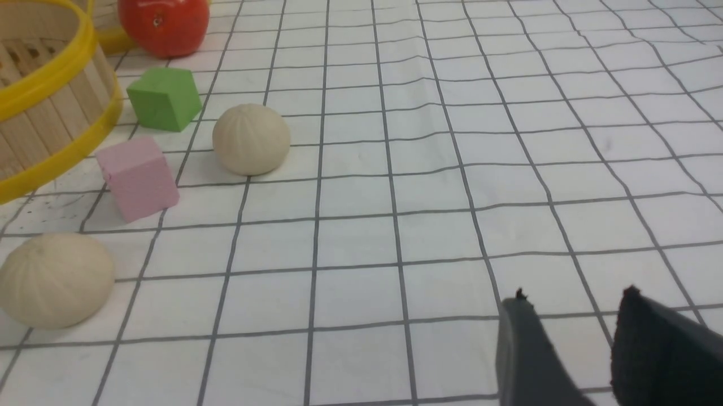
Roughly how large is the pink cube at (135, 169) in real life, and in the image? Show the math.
Physical size ≈ 4.6 cm
Opposite edges: (124, 142), (153, 213)
Size in the image = √((153 - 124)² + (213 - 142)²) = 77 px
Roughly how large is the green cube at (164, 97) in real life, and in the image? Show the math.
Physical size ≈ 5.2 cm
Opposite edges: (154, 67), (176, 131)
Size in the image = √((176 - 154)² + (131 - 67)²) = 68 px
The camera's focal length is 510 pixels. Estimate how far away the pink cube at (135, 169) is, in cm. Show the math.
Depth = focal length × physical size / size in the image = 510 × 4.6 / 77 = 30.5 cm
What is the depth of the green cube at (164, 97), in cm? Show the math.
Depth = focal length × physical size / size in the image = 510 × 5.2 / 68 = 39.0 cm
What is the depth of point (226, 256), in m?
0.296
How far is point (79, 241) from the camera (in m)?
0.259
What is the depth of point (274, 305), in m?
0.269
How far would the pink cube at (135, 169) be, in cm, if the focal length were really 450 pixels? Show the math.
Depth = focal length × physical size / size in the image = 450 × 4.6 / 77 = 26.9 cm
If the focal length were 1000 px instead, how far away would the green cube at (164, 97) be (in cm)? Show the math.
Depth = focal length × physical size / size in the image = 1000 × 5.2 / 68 = 76.5 cm
